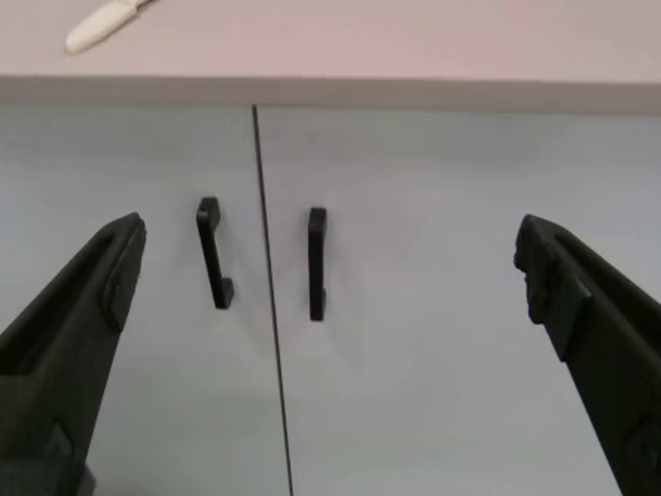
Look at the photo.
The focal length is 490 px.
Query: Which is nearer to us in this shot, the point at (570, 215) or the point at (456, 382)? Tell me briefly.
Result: I'd say the point at (570, 215).
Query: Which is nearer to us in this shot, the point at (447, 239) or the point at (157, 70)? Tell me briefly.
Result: I'd say the point at (157, 70).
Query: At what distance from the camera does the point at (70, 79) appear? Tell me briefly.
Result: 29 centimetres.
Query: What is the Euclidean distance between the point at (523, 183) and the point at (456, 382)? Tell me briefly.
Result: About 23 centimetres apart.
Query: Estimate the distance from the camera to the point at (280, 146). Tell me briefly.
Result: Estimated at 32 centimetres.
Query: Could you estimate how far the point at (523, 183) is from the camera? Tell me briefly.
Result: The depth is 33 centimetres.
